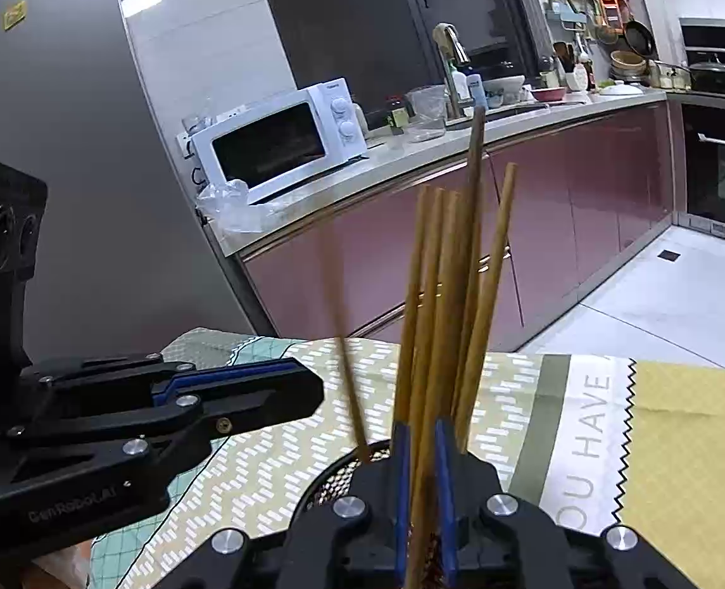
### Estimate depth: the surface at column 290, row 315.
0.91 m.

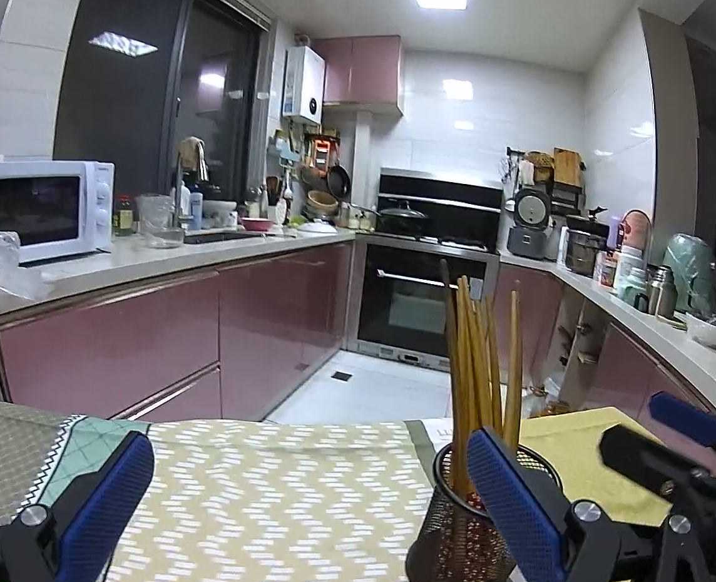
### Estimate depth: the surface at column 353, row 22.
2.23 m.

